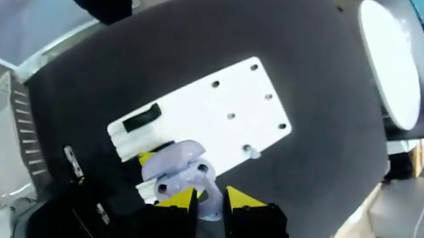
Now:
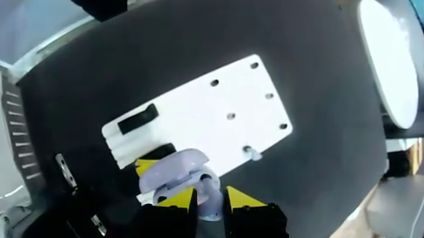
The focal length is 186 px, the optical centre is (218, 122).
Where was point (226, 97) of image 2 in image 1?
[226, 98]
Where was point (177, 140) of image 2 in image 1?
[178, 136]
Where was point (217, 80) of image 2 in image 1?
[218, 82]
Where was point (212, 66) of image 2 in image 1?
[213, 68]
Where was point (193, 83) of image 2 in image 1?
[194, 84]
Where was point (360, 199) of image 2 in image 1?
[361, 200]
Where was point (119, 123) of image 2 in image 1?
[124, 122]
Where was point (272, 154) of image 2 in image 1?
[272, 153]
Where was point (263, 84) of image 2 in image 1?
[262, 85]
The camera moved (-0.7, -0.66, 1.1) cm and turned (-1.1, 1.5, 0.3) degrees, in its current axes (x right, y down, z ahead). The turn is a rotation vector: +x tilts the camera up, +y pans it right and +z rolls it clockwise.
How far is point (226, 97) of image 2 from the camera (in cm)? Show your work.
Match in image 1: (226, 98)
Lens distortion: small
Without the rotation = (226, 98) rotated by (1.1, -1.5, -0.3) degrees = (221, 94)
Shift in x = 221 - 226 = -5 px, too small to triangulate
Depth by eye ≈ 29.8 cm
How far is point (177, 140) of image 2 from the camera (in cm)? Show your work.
Match in image 1: (178, 136)
Lens distortion: small
Without the rotation = (178, 136) rotated by (1.1, -1.5, -0.3) degrees = (173, 133)
Shift in y = 133 - 140 = -7 px, too small to triangulate
Depth by eye ≈ 27.9 cm
